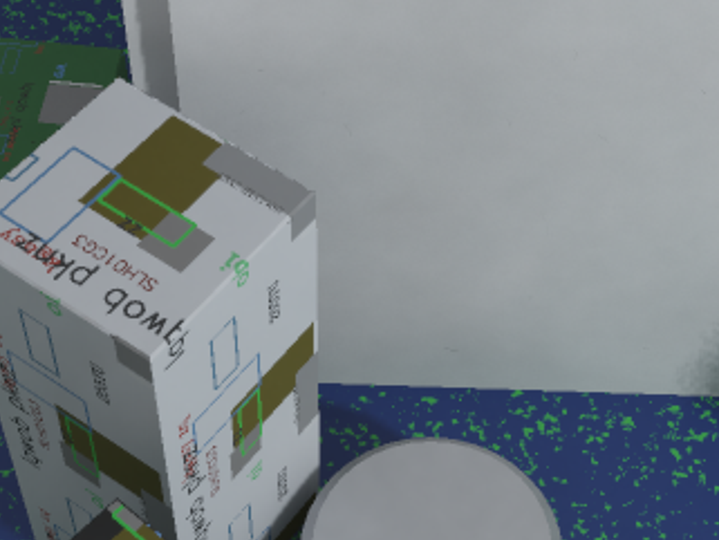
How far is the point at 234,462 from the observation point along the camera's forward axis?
20.12 inches

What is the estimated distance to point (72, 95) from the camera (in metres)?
0.673

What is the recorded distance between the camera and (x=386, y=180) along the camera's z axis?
53.4cm

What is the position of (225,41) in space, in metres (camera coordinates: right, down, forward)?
(-0.038, -0.064, 0.487)

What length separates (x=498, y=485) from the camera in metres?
0.566

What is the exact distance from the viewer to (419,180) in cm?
53.3

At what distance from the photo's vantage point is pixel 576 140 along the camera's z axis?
51.4cm

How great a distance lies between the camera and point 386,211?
1.794 ft

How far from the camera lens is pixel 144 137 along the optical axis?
470mm

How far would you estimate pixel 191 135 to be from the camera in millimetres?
471
